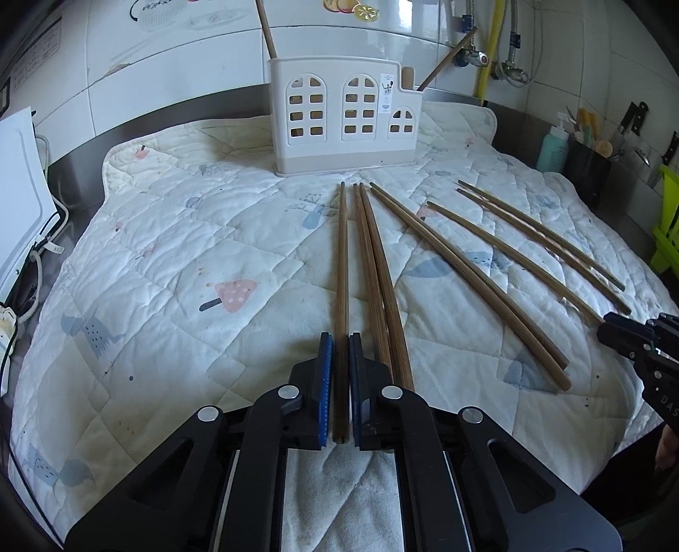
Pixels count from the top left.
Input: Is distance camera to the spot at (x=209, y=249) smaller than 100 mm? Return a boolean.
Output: False
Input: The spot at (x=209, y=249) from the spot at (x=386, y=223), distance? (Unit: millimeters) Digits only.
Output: 144
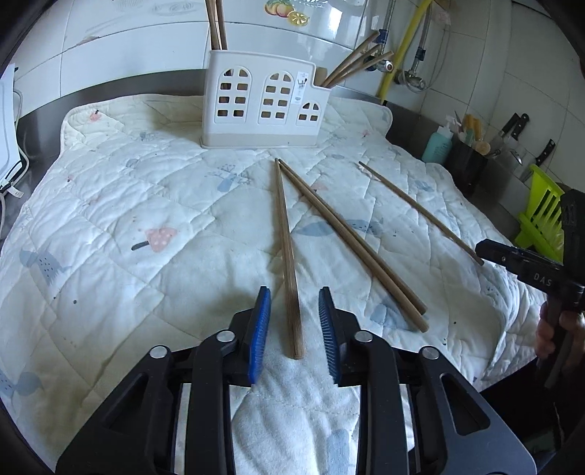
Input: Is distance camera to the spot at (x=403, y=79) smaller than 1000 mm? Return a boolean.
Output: True
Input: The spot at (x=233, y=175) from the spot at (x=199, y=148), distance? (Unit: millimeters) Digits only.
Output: 95
